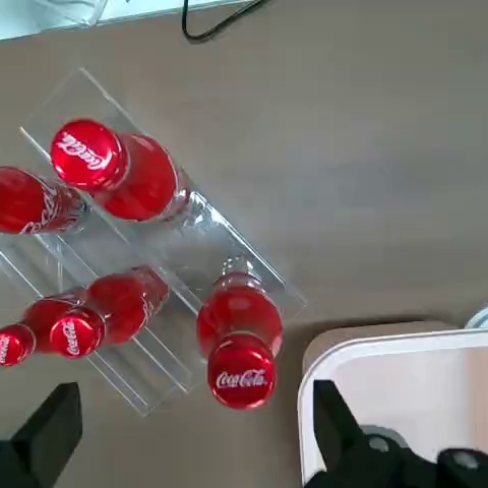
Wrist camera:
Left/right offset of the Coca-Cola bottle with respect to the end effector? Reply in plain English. Approximately 0.6 in right.
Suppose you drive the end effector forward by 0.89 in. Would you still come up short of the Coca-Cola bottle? No.
